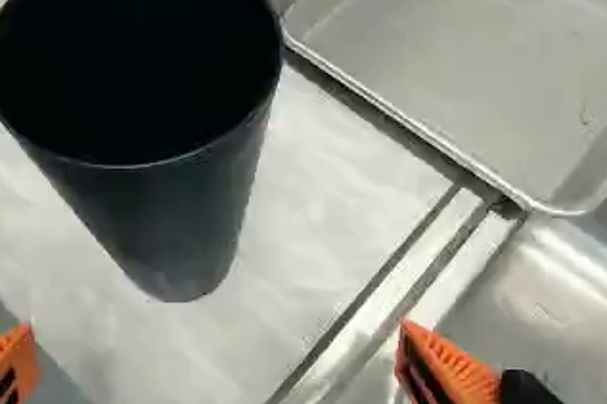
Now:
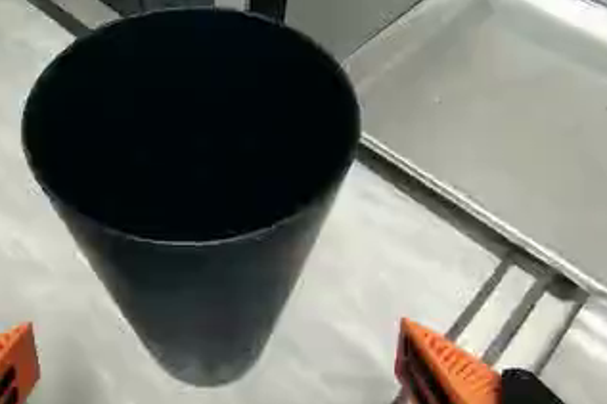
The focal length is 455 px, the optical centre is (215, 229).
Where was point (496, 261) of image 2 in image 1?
[447, 183]
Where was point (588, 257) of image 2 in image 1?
[531, 179]
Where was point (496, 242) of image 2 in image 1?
[448, 165]
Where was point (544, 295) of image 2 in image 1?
[488, 214]
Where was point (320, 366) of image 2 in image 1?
[281, 282]
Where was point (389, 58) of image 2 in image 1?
out of view
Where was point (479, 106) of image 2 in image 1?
[446, 32]
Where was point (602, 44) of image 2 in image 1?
out of view
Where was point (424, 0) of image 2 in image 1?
out of view
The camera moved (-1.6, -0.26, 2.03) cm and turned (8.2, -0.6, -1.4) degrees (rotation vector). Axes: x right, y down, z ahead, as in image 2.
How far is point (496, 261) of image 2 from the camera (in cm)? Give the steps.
Same point in image 1: (447, 183)
Lens distortion: small
Corrected for the turn = (447, 183) rotated by (-8.2, 0.6, 1.4) degrees = (453, 254)
Parallax in x = 453 - 496 = -43 px
Pixels from centre = 453 - 215 = 238 px
Depth = (focal length * move right - pixels from centre * move ahead) / parallax = (455 * (-1.6) - 238 * 2.03) / (-43) = (-728 - 483.14) / (-43) = -1211.14 / (-43) = 28.2 cm
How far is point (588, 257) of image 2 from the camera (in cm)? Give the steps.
Same point in image 1: (531, 179)
Lens distortion: small
Corrected for the turn = (531, 179) rotated by (-8.2, 0.6, 1.4) degrees = (537, 252)
Parallax in x = 537 - 588 = -51 px
Pixels from centre = 537 - 215 = 322 px
Depth = (focal length * move right - pixels from centre * move ahead) / parallax = (455 * (-1.6) - 322 * 2.03) / (-51) = (-728 - 653.66) / (-51) = -1381.66 / (-51) = 27.1 cm
